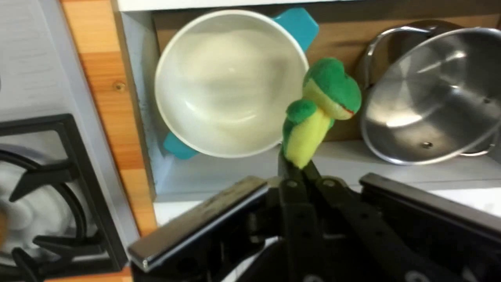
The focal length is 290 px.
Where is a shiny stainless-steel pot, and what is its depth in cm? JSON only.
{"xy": [430, 116], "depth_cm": 28.2}
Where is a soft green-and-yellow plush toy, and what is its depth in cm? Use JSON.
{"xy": [305, 129], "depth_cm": 14.1}
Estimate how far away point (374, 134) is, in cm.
27.0
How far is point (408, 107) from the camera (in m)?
0.28
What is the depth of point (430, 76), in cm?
26.5
